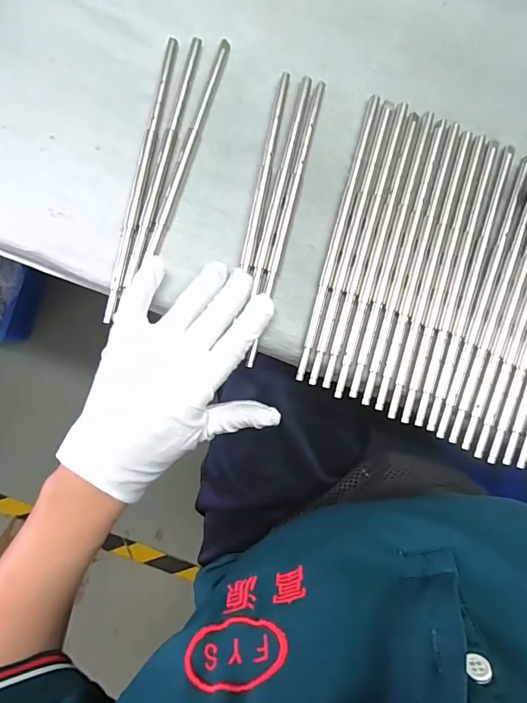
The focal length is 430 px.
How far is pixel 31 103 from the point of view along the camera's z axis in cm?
31.7

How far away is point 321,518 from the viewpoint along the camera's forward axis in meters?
0.267

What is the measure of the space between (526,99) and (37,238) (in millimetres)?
376

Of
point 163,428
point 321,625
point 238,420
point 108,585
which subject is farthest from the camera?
point 108,585

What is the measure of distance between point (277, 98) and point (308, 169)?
0.056 meters

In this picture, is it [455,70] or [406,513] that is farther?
[455,70]

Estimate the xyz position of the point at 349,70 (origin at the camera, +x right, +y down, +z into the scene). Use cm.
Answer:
(6.4, -21.0, 32.1)

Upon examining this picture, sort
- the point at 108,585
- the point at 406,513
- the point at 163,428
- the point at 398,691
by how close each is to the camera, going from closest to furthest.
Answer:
the point at 398,691, the point at 406,513, the point at 163,428, the point at 108,585

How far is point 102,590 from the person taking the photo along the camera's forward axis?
1015 mm

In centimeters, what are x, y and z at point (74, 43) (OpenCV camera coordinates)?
(-14.0, -22.8, 31.9)

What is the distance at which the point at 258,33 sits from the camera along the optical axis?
32.0 cm

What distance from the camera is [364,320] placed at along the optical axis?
0.304m

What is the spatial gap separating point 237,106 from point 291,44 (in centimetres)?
6.4

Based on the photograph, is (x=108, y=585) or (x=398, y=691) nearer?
(x=398, y=691)

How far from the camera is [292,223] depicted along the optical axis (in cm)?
31.5

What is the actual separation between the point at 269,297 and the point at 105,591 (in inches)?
39.63

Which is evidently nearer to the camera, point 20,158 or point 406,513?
point 406,513

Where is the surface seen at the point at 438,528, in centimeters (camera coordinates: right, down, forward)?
(9.3, 9.4, 22.7)

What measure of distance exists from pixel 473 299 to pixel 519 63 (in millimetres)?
185

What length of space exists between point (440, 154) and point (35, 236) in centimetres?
29.9

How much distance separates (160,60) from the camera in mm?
316

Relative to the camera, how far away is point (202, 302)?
294 mm

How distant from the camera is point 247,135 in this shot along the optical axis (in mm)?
317
